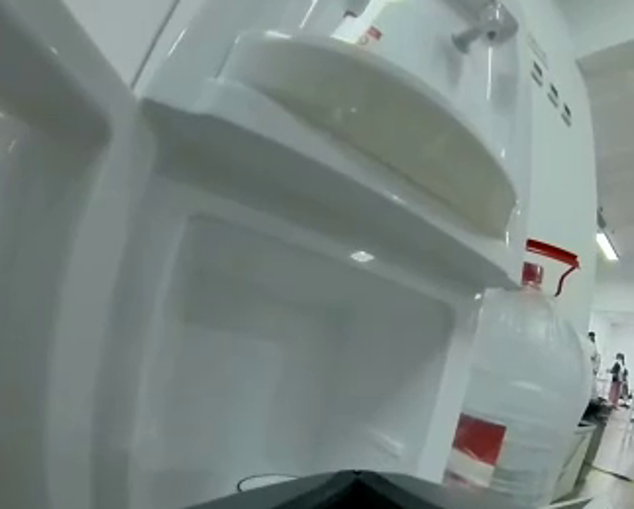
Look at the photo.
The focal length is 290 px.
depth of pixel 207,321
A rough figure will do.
30 centimetres
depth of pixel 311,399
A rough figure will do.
34 centimetres
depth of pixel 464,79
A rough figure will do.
27 centimetres
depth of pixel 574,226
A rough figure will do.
90 centimetres
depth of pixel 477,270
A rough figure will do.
22 centimetres
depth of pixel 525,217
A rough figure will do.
24 centimetres
